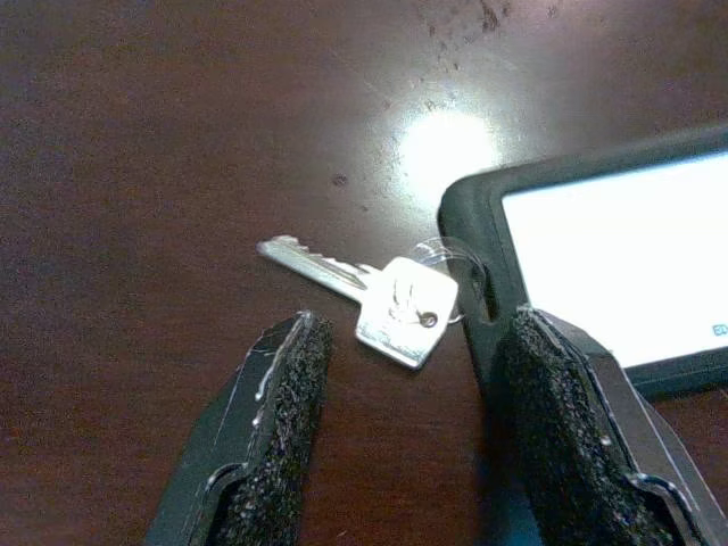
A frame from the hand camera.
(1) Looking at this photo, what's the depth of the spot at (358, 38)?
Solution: 14.1 centimetres
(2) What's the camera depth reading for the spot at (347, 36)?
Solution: 14.1 centimetres
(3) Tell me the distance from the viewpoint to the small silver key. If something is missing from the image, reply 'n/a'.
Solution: 11.6 centimetres
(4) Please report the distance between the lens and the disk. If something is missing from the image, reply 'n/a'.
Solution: n/a
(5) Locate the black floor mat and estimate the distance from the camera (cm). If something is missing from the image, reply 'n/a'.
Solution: n/a
